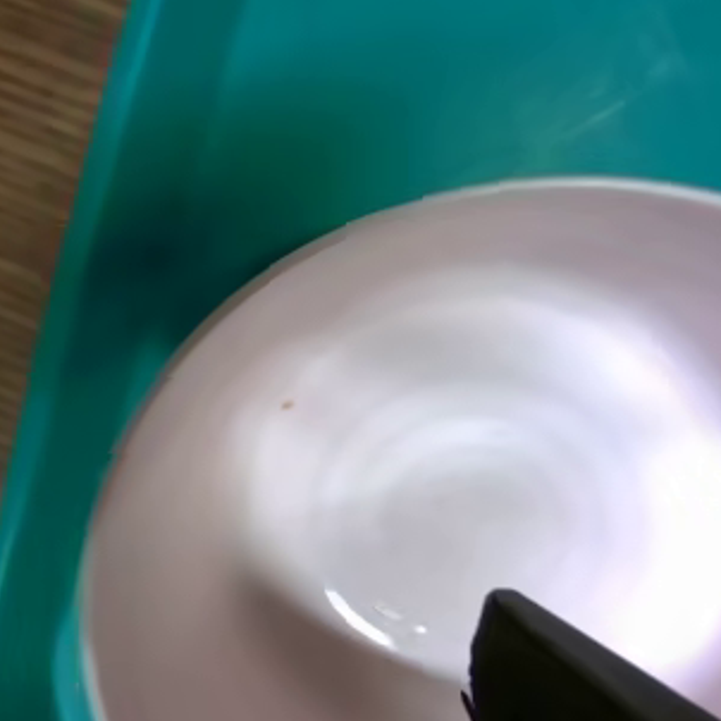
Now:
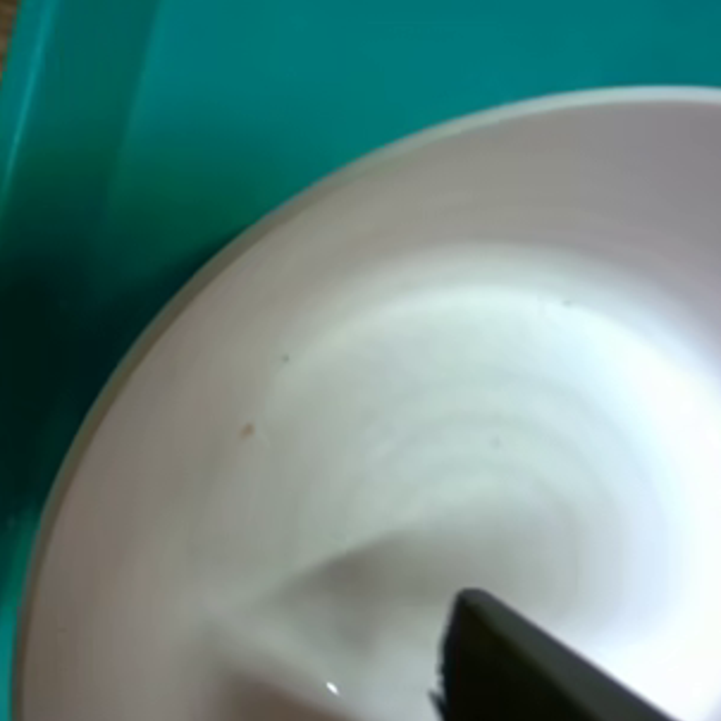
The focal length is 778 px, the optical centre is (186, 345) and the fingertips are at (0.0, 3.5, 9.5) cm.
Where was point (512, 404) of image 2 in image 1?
[512, 397]
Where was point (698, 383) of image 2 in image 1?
[686, 390]
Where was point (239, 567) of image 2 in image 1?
[270, 507]
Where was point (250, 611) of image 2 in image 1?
[273, 537]
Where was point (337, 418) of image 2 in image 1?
[363, 400]
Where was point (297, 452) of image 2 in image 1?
[327, 424]
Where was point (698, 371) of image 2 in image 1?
[687, 381]
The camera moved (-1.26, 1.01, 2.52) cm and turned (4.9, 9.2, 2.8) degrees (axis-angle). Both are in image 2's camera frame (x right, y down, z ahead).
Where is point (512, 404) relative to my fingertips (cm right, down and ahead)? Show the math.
In image 1: (512, 397)
Lens distortion: small
With the camera's turn undone = (512, 397) rotated by (-4.9, -9.2, -2.8) degrees = (379, 448)
Shift in x = 379 - 512 = -133 px
Pixels from centre = 379 - 186 = 193 px
Depth = (focal length × move right - pixels from centre × move ahead) / shift = (778 × (-1.26) - 193 × 2.52) / (-133) = (-980.28 - 486.36) / (-133) = -1466.64 / (-133) = 11.0 cm
Right of the camera = (x - centre x) × depth / focal length = (512 - 186) × 11.0 / 778 = 4.6 cm
Down from the camera = (y - centre y) × depth / focal length = (404 - 345) × 11.0 / 778 = 0.8 cm
From the fingertips = (right, down, depth) - fingertips = (4.6, 0.8, 11.0) - (0.0, 3.5, 9.5) = (4.6, -2.7, 1.5) cm
If I closed now, would that point be between the fingertips? no
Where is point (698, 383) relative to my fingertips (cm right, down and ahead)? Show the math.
In image 1: (686, 390)
Lens distortion: small
With the camera's turn undone = (686, 390) rotated by (-4.9, -9.2, -2.8) degrees = (530, 431)
Shift in x = 530 - 698 = -168 px
Pixels from centre = 530 - 186 = 344 px
Depth = (focal length × move right - pixels from centre × move ahead) / shift = (778 × (-1.26) - 344 × 2.52) / (-168) = (-980.28 - 866.88) / (-168) = -1847.16 / (-168) = 11.0 cm
Right of the camera = (x - centre x) × depth / focal length = (698 - 186) × 11.0 / 778 = 7.2 cm
Down from the camera = (y - centre y) × depth / focal length = (383 - 345) × 11.0 / 778 = 0.5 cm
From the fingertips = (right, down, depth) - fingertips = (7.2, 0.5, 11.0) - (0.0, 3.5, 9.5) = (7.2, -3.0, 1.5) cm
If I closed now, would that point be between the fingertips? no
